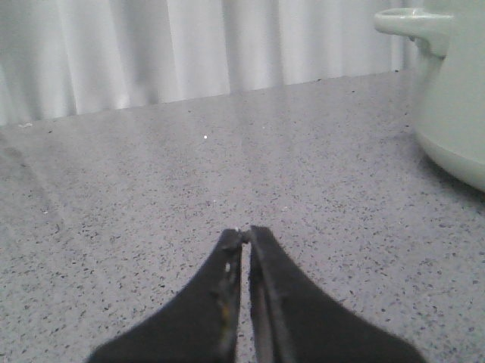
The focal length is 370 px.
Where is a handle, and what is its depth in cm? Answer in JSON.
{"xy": [413, 21], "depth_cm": 24.0}
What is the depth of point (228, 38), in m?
0.622
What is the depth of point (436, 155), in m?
0.272
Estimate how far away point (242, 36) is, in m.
0.623
